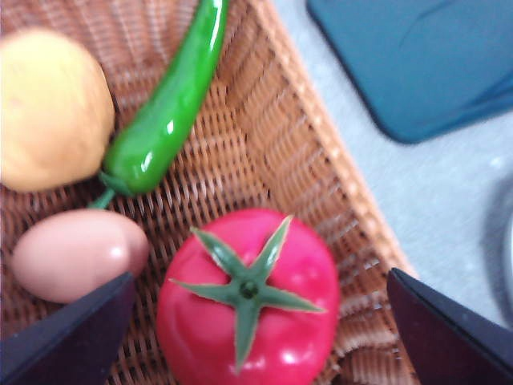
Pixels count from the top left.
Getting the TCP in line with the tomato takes 0.2 inches left and 0.6 inches down.
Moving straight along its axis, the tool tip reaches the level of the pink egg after 1.6 inches.
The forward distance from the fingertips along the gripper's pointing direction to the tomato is 0.3 inches.
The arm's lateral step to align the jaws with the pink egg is 3.3 inches left.
